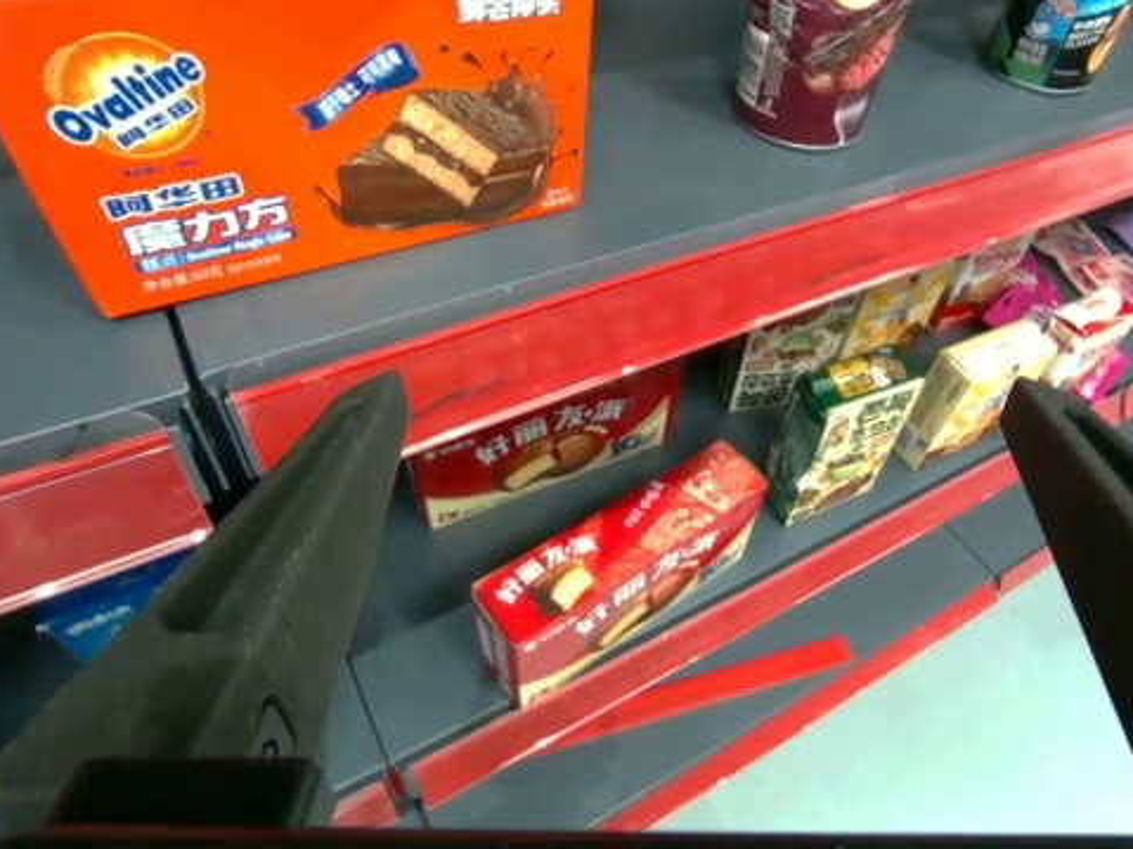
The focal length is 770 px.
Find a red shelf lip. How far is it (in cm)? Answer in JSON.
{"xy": [22, 538], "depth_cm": 22.1}
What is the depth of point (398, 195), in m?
0.269
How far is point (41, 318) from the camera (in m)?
0.248
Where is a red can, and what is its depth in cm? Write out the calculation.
Position in the image: (819, 41)
Edges: (739, 74), (881, 74)
Span in the image = 881 - 739 = 142 px
Actual span: about 6.3 cm
Depth = focal length * actual span / span in the image = 770 * 6.3 / 142 = 34.2 cm
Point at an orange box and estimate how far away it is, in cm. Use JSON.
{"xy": [259, 140], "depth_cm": 23.2}
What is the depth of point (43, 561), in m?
0.227
